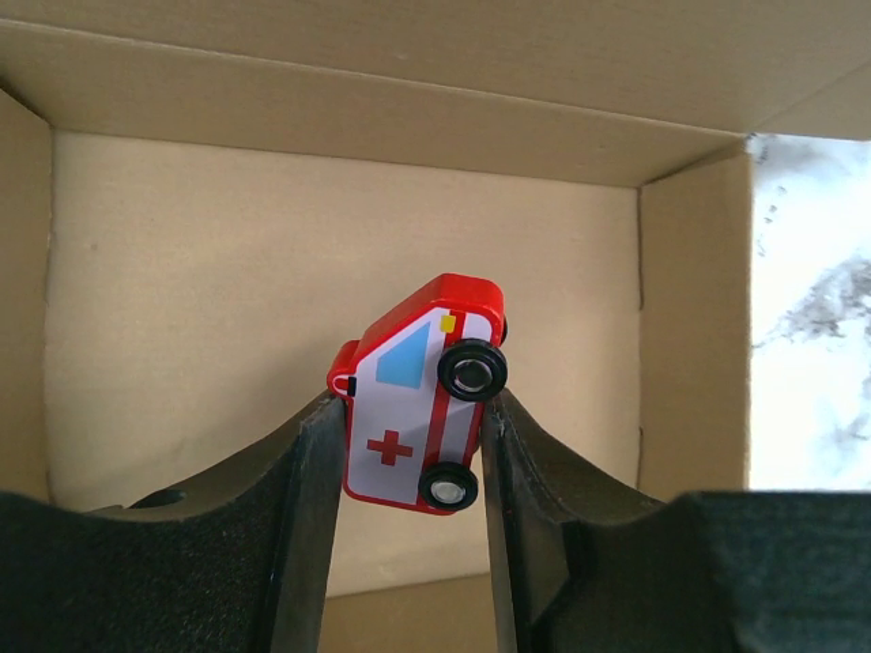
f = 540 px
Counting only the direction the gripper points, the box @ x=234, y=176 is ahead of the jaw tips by 9.6 cm.
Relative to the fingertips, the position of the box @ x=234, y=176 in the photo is higher.
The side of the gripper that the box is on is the left.
